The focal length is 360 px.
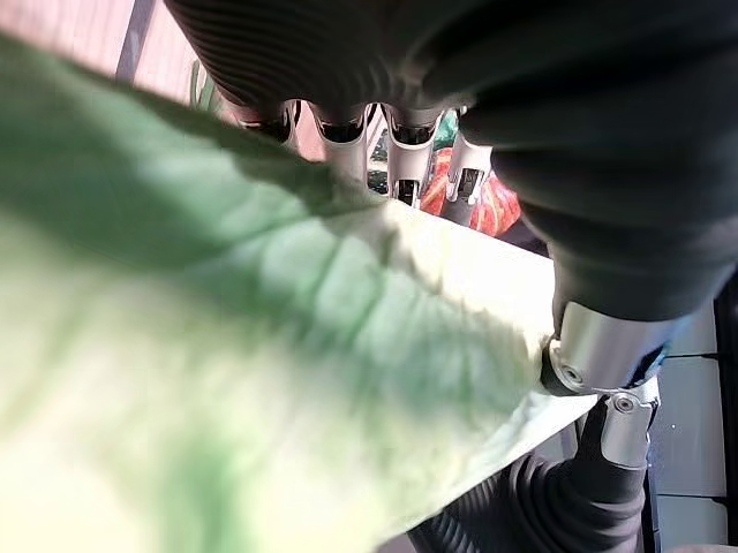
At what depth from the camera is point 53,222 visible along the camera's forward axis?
6.4cm

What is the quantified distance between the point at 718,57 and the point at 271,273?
0.241 feet

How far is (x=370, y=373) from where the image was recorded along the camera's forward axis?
83 mm

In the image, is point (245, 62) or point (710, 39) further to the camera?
point (245, 62)

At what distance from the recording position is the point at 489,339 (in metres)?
0.100

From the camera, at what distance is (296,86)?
6.9 centimetres

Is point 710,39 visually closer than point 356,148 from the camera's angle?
Yes

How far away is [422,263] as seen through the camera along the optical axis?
0.344 feet

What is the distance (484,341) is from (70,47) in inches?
10.89

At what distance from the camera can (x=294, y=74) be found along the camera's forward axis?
65 millimetres

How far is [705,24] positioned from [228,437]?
0.287 feet

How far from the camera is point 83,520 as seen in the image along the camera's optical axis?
0.182 feet

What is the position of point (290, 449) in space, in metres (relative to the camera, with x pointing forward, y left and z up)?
(0.071, 0.017, -0.029)

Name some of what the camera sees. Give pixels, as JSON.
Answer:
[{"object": "cabbage leaf", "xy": [231, 381]}]

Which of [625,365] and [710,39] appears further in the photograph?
[625,365]

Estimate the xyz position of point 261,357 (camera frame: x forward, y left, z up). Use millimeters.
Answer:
(75, 24, -12)

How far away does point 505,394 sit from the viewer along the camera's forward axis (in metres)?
0.089
